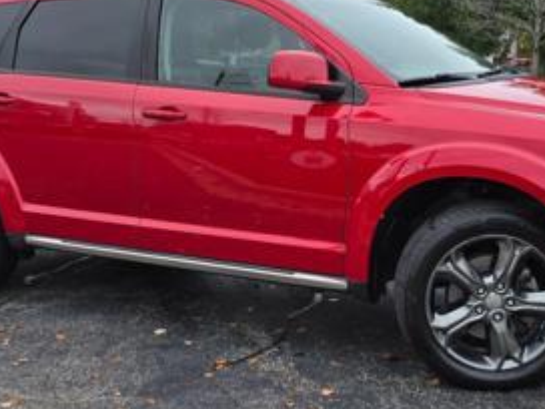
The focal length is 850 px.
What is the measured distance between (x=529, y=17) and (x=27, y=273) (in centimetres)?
1752

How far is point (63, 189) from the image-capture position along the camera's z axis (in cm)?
472

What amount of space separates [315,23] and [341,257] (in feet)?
3.74

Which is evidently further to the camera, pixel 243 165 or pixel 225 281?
pixel 225 281

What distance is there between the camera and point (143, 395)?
382 centimetres

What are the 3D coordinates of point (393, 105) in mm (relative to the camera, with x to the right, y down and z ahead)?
(544, -446, 3764)

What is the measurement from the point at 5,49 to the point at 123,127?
1092mm

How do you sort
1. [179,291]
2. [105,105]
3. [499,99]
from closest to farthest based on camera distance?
[499,99] < [105,105] < [179,291]

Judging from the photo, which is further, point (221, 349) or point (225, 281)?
point (225, 281)

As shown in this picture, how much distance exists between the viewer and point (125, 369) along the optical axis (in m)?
4.14

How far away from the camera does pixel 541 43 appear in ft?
67.7

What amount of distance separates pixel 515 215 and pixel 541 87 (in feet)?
2.99

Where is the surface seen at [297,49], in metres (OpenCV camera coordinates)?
(0.12, -0.75, 4.05)

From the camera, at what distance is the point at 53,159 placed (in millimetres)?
4711

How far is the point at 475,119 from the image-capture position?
3.61 metres

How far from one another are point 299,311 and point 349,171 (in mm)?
1349

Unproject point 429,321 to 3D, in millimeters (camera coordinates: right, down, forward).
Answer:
(689, 507, 3741)

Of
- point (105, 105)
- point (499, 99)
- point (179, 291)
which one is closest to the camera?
point (499, 99)

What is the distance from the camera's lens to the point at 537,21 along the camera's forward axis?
775 inches

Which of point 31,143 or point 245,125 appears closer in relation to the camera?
point 245,125

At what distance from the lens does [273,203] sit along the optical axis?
405cm

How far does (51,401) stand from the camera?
12.5 ft

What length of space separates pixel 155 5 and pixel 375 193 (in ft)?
5.46
